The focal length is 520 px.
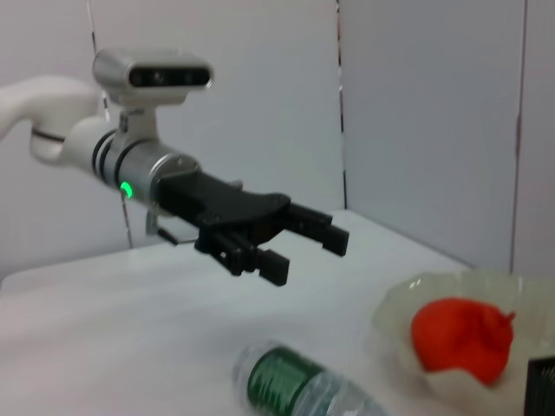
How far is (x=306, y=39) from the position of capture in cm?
90.3

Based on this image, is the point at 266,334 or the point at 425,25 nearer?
the point at 266,334

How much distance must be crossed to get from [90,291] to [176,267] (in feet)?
0.409

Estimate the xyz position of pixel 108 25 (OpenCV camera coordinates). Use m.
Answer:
(-0.260, -0.275, 0.791)

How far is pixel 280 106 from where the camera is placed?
3.019ft

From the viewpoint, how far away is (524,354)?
1.689 feet

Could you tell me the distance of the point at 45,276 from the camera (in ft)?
2.593

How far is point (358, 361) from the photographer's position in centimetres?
52.8

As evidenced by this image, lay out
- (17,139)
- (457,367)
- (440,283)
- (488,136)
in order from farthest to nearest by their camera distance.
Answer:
(17,139)
(488,136)
(440,283)
(457,367)

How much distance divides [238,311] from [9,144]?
17.30 inches

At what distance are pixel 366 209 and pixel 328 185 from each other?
0.297 feet

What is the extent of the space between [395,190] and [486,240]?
200mm

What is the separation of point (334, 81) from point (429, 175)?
278mm

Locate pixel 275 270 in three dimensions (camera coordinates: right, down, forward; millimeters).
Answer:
(-6, 44, 374)

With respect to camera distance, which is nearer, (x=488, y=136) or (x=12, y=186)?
(x=488, y=136)

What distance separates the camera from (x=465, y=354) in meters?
0.461

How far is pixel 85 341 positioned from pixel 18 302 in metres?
0.175

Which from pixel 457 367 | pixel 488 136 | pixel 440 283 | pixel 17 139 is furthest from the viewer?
pixel 17 139

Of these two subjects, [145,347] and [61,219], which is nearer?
[145,347]

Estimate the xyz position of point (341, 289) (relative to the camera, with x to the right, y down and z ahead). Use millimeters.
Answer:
(76, 105, 690)

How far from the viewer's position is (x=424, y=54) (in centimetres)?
72.6

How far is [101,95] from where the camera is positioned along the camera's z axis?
81.6 centimetres

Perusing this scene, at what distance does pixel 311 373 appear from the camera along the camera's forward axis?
409 mm
